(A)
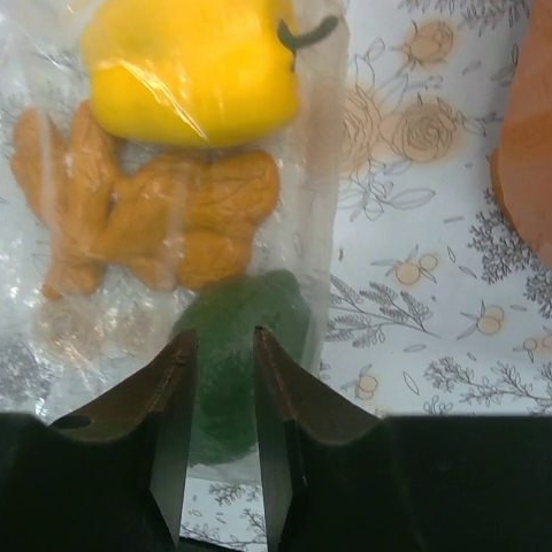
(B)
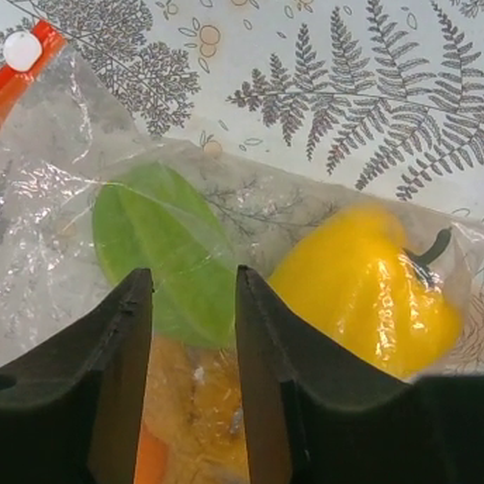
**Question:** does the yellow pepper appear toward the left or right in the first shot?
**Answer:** left

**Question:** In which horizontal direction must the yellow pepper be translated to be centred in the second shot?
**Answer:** left

